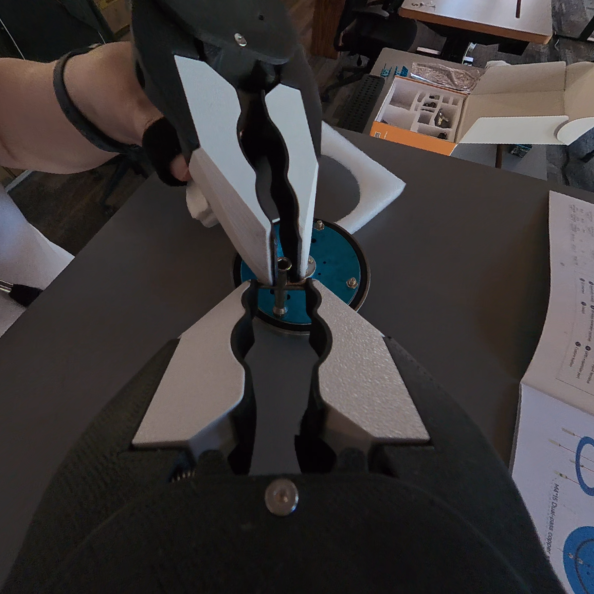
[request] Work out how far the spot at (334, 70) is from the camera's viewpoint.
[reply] 2703 mm
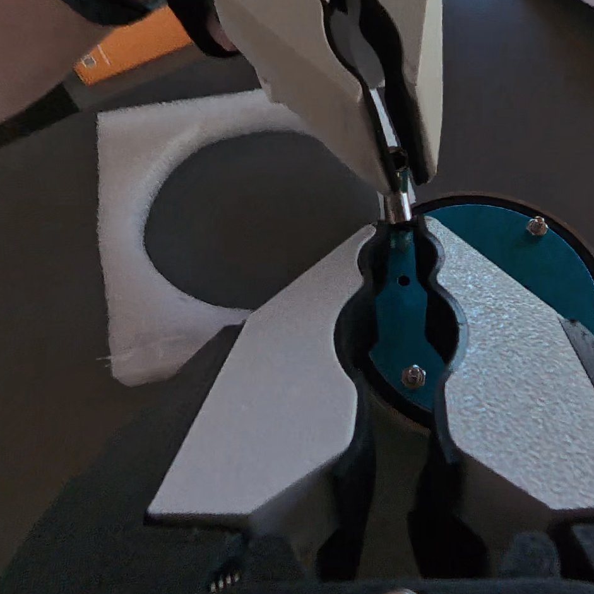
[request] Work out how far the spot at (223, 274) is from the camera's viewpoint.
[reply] 218 mm
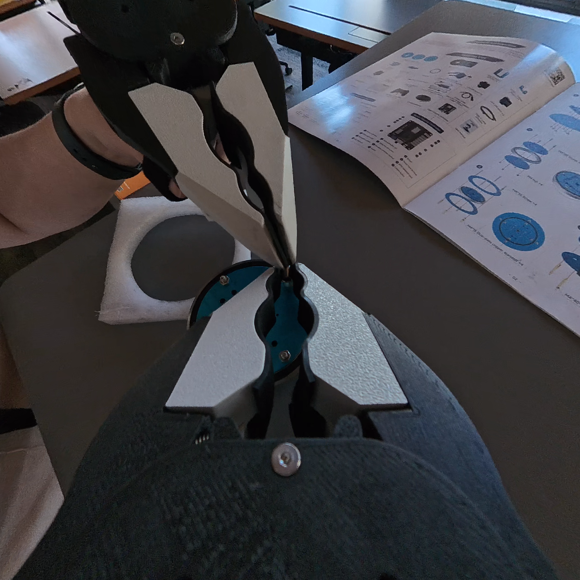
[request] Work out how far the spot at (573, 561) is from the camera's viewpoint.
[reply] 124 mm
